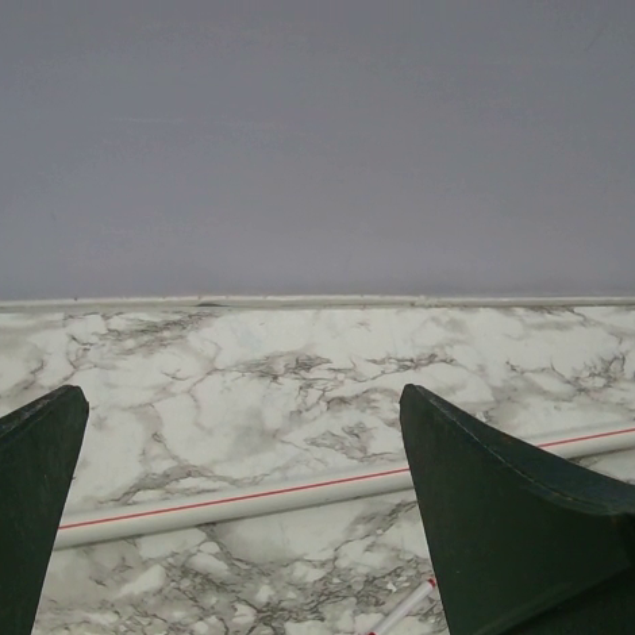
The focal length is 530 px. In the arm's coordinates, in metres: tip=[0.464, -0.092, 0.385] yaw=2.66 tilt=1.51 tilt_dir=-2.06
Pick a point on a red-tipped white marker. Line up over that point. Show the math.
Red-tipped white marker: at (426, 588)
Going straight down, the gripper lands at: (225, 609)
Offset right in the image ≈ 0.174 m
Offset up in the image ≈ 0.015 m
Image right, in the arm's axes = (cos(yaw), sin(yaw)) = (cos(2.66), sin(2.66)) = (-0.886, 0.463)
Image up, in the arm's axes = (-sin(yaw), cos(yaw)) = (-0.463, -0.886)
Move = offset right × image right + offset up × image up = 0.174 × (-0.886, 0.463) + 0.015 × (-0.463, -0.886) = (-0.161, 0.067) m
Goal = tip + move = (0.464, -0.092) + (-0.161, 0.067) = (0.303, -0.025) m
Length of the move = √((-0.161)² + 0.067²) = 0.174 m
Already lined up (within 0.02 m)? 0.174 ≥ 0.02, so no
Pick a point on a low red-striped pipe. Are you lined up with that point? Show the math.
Low red-striped pipe: at (87, 527)
Going straight down, the gripper lands at: (225, 609)
Offset right in the image ≈ -0.123 m
Offset up in the image ≈ 0.061 m
Image right, in the arm's axes = (cos(yaw), sin(yaw)) = (cos(2.66), sin(2.66)) = (-0.886, 0.463)
Image up, in the arm's axes = (-sin(yaw), cos(yaw)) = (-0.463, -0.886)
Move = offset right × image right + offset up × image up = -0.123 × (-0.886, 0.463) + 0.061 × (-0.463, -0.886) = (0.081, -0.111) m
Goal = tip + move = (0.464, -0.092) + (0.081, -0.111) = (0.545, -0.203) m
Length of the move = √(0.081² + (-0.111)²) = 0.137 m
Lined up (within 0.02 m)? 0.137 ≥ 0.02, so no
